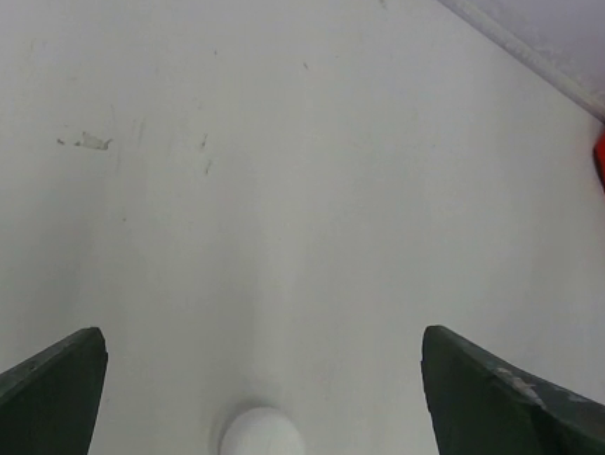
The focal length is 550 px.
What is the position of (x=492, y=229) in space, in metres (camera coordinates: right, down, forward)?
(0.159, 0.003, 0.473)

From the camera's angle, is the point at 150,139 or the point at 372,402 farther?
the point at 372,402

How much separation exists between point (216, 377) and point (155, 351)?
1.49 inches

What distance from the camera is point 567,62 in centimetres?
57.5

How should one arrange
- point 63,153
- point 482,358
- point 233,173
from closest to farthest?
point 482,358 < point 63,153 < point 233,173

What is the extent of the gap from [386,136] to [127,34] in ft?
0.661

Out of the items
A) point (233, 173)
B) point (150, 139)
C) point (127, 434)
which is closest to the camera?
point (127, 434)

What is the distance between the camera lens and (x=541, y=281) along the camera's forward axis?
497mm

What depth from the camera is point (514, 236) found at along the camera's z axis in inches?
19.29

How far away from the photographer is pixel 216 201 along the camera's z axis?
322mm

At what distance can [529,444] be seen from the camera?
3.45 inches

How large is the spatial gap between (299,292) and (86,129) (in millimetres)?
154

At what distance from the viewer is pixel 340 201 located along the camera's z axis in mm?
379

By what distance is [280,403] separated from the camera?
0.309 metres

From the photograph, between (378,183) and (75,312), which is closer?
(75,312)

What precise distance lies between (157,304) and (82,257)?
0.045 m

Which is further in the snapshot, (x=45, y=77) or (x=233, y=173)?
(x=233, y=173)

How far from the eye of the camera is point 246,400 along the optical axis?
29.7cm

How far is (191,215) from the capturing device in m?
0.309

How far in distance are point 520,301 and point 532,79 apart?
245mm

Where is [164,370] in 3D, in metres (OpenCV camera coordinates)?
(-0.071, 0.074, 0.275)

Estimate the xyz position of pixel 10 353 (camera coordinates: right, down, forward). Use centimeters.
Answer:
(-13.2, 5.7, 23.5)

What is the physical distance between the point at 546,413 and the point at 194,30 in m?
0.319
